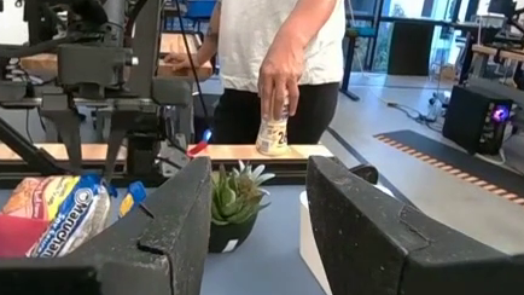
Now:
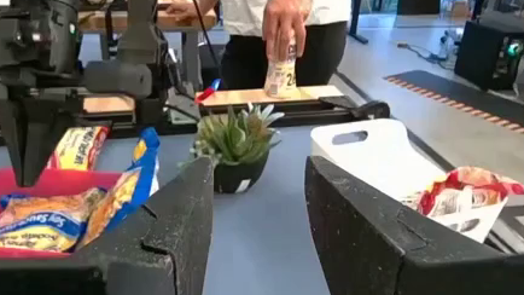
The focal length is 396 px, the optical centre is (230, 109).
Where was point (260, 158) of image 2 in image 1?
[248, 219]
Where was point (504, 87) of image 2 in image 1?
[490, 152]
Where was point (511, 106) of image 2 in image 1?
[498, 172]
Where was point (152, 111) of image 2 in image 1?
[144, 163]
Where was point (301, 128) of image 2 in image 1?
[291, 188]
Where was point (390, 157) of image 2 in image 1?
hidden
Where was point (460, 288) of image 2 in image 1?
on the gripper
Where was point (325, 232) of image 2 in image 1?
on the gripper
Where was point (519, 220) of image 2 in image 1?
hidden
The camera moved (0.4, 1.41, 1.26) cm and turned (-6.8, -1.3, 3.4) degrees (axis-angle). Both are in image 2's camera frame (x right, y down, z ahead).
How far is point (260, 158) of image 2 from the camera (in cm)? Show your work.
Match in image 1: (248, 219)
Lens distortion: small
With the camera's turn undone = (248, 219) rotated by (6.8, 1.3, -3.4) degrees = (261, 168)
Shift in y = 168 - 158 = 10 px
Pixels from centre = 168 - 109 = 59 px
Depth = (focal length * move down - pixels from centre * move ahead) / shift = (396 * 1.41 - 59 * 1.26) / 10 = (558.36 - 74.34) / 10 = 484.02 / 10 = 48.4 cm
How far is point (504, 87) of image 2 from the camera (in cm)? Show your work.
Match in image 1: (490, 152)
Lens distortion: small
With the camera's turn undone = (490, 152) rotated by (6.8, 1.3, -3.4) degrees = (503, 89)
Shift in y = 89 - 87 = 2 px, too small to triangulate
Depth: about 299.2 cm
